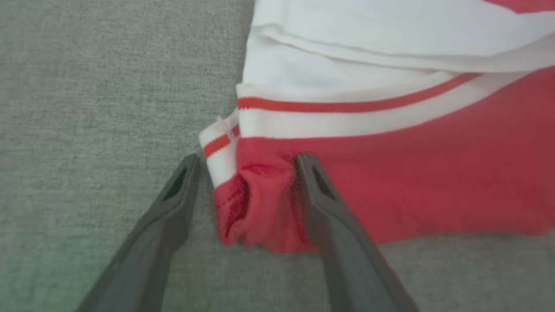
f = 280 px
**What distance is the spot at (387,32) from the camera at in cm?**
roughly 14.3 cm

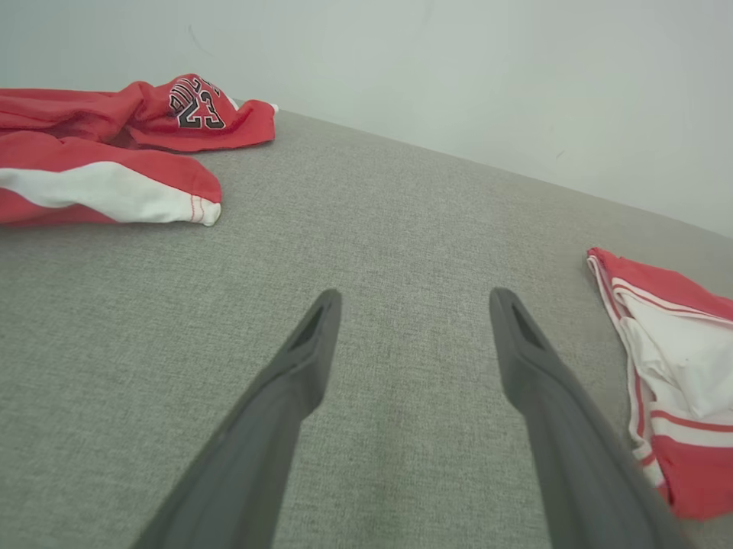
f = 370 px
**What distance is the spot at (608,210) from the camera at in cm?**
roughly 38.9 cm

